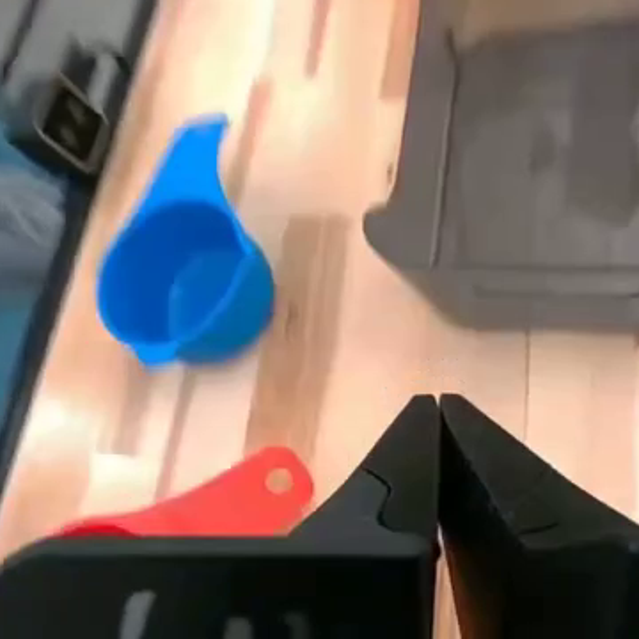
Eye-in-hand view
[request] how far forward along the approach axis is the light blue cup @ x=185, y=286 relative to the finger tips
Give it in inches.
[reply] 8.4 in
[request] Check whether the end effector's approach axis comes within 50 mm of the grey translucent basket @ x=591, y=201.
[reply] no
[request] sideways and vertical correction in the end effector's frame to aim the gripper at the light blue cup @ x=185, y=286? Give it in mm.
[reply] left: 121 mm and down: 40 mm
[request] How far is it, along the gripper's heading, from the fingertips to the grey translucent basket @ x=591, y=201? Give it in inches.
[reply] 7.0 in
